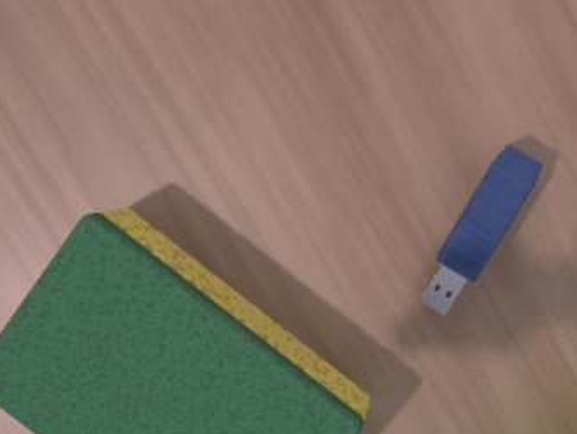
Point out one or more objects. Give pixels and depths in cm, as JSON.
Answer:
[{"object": "plug", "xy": [481, 225], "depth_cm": 19.1}, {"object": "sponge", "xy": [171, 389], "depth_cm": 19.6}]

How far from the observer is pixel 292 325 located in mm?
214

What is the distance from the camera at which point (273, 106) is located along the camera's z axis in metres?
0.210

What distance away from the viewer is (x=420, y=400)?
0.683 ft

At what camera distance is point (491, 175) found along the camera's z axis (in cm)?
19.0

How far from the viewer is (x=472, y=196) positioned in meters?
0.195

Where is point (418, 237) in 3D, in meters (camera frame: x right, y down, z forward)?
(0.037, 0.006, 0.205)

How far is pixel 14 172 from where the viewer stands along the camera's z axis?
8.94 inches

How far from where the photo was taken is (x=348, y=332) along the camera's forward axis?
211 mm

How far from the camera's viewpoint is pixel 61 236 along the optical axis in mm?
226
